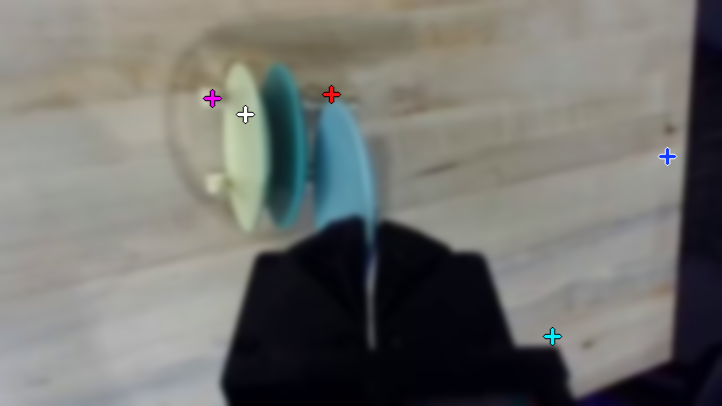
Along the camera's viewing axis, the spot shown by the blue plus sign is 50.3 cm out.
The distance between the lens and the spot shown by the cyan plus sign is 50.7 cm.
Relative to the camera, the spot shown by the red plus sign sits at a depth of 35.3 cm.
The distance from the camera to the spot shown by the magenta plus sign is 31.5 cm.
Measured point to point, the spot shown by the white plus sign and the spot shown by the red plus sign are 10.7 cm apart.
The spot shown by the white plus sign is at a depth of 26.5 cm.
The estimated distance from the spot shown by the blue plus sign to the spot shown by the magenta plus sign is 52.0 cm.
